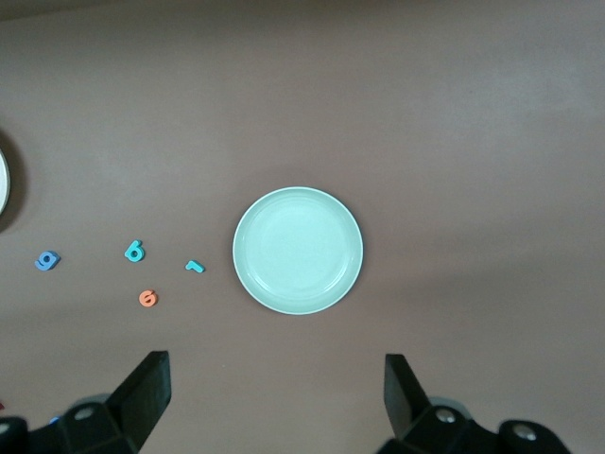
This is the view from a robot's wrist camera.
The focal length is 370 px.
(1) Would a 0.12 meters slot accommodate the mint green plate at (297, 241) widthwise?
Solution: No
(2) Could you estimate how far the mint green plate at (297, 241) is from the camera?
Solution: About 581 millimeters from the camera.
